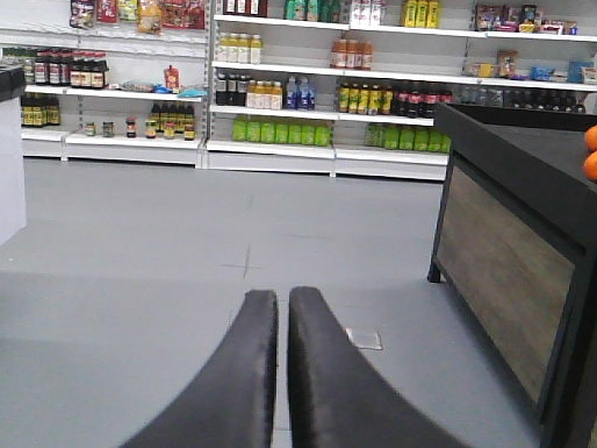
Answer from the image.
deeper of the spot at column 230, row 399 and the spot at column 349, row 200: the spot at column 349, row 200
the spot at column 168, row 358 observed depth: 1.8 metres
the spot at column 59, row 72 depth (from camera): 3.8 metres
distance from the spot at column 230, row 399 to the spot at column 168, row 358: 1.8 metres
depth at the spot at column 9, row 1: 3.8 metres
